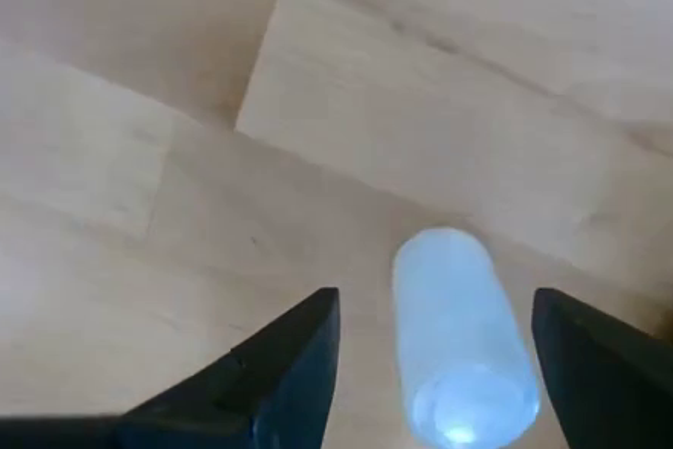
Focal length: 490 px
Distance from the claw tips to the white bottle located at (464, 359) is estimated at 13mm.
